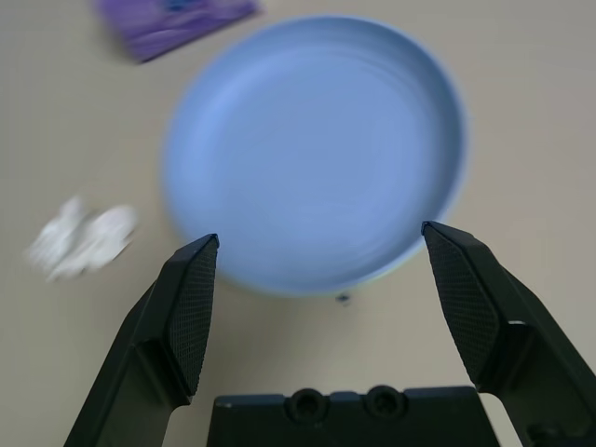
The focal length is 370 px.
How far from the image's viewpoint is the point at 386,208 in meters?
0.241

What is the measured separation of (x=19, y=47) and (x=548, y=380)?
1.504ft

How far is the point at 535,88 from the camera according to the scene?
26.2cm

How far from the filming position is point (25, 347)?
0.798 ft

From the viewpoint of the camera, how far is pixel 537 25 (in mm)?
279

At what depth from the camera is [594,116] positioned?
0.249 metres

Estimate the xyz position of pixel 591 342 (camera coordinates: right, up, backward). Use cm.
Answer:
(17.0, -6.8, -20.6)

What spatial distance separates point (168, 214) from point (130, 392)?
20.5 cm

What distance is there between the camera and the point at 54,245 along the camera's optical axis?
10.54 inches

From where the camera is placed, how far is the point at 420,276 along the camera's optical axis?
0.230 meters

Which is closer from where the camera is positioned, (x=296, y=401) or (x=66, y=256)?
(x=296, y=401)

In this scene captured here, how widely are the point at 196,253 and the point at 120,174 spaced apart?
211 millimetres

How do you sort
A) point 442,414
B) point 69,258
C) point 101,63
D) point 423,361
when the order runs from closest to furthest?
point 442,414 < point 423,361 < point 69,258 < point 101,63

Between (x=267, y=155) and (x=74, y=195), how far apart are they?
154mm

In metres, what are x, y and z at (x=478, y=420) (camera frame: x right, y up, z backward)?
(0.029, -0.031, -0.057)

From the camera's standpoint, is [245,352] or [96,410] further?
[245,352]

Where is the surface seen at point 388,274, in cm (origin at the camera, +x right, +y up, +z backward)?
(6.1, -3.3, -23.3)

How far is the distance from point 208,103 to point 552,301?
0.875ft

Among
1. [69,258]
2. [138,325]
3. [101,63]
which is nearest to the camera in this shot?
[138,325]

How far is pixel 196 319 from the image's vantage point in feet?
0.327

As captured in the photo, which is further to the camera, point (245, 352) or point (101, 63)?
point (101, 63)

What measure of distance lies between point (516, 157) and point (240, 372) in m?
0.230

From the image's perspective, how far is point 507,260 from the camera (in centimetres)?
22.7
